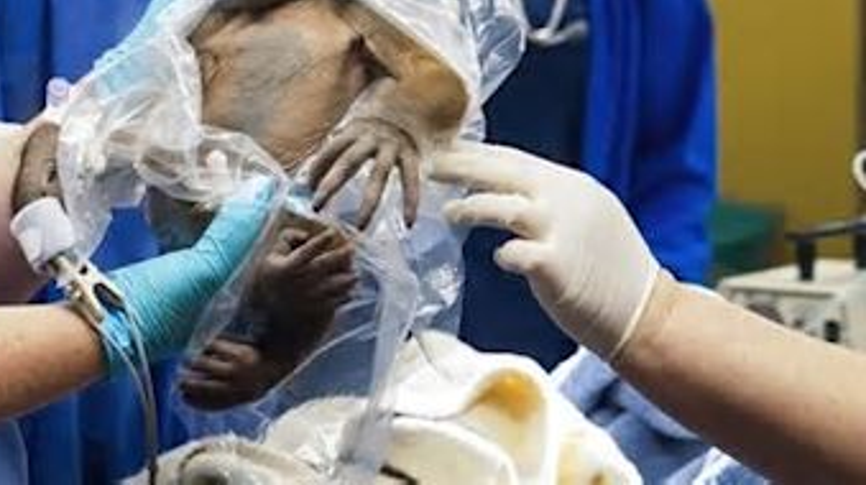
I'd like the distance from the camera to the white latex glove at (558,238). 199.7 cm
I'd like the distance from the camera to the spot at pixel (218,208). 201.3 cm
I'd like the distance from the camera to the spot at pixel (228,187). 202.0 cm
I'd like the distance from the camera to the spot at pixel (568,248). 199.4 cm
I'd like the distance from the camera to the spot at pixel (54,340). 192.6 cm
